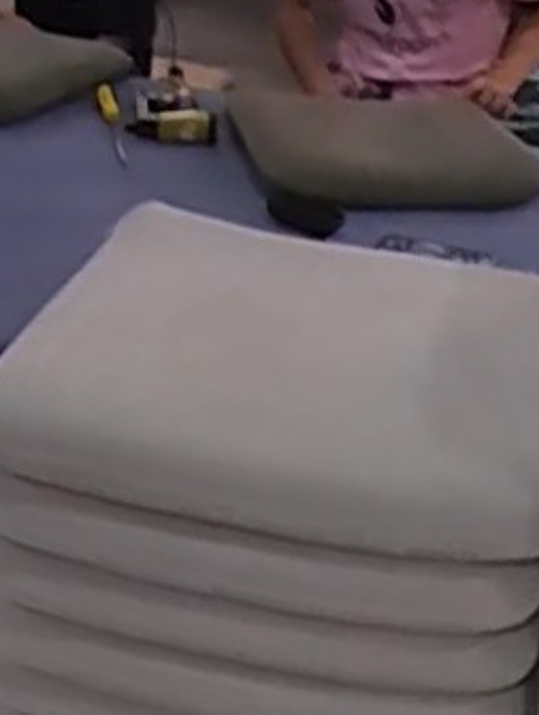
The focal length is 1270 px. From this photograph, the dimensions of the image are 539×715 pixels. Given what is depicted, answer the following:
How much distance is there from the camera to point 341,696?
94.1 cm

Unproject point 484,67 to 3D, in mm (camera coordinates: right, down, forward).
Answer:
(402, -543, 2377)

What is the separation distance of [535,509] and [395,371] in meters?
0.146

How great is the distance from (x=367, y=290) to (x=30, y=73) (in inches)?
50.93

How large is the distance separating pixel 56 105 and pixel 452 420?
1467mm

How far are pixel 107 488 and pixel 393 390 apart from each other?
0.692 ft

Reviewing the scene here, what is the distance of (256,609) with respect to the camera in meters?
0.913

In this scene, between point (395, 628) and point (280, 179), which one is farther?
point (280, 179)

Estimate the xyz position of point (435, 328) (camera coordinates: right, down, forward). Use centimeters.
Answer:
(12.8, -2.2, 97.4)

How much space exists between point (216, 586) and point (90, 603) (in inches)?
4.22

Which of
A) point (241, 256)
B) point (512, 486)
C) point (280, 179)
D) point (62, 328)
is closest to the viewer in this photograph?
point (512, 486)

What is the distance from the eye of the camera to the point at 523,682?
3.091ft

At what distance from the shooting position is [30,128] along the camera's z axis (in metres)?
2.062

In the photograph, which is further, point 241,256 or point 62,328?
point 241,256

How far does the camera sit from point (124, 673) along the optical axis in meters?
0.977

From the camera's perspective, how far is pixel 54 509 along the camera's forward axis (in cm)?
90.9

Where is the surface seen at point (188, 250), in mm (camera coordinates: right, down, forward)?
(-68, -90, 1074)

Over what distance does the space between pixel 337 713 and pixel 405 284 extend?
35.2 cm

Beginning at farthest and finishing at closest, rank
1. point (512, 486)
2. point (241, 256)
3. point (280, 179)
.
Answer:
point (280, 179) → point (241, 256) → point (512, 486)

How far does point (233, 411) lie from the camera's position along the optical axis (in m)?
0.881

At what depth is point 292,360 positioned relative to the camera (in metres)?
0.928

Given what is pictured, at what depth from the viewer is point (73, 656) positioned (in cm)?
99.0
